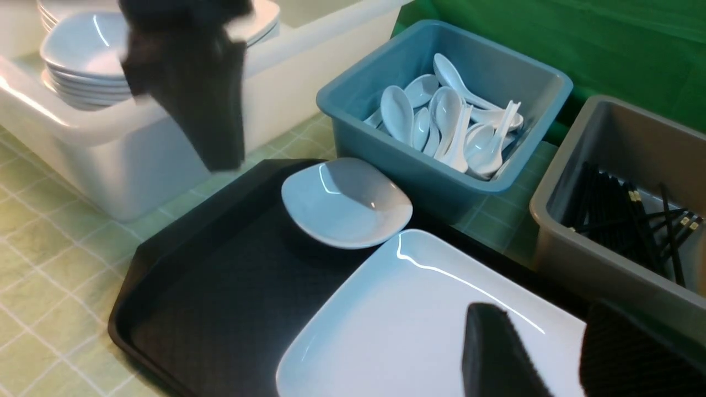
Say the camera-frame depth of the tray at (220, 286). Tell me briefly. 46.2 cm, roughly.
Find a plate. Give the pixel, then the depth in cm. (397, 319), 45.0 cm
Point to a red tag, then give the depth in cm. I can't spot any red tag.
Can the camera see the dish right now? yes
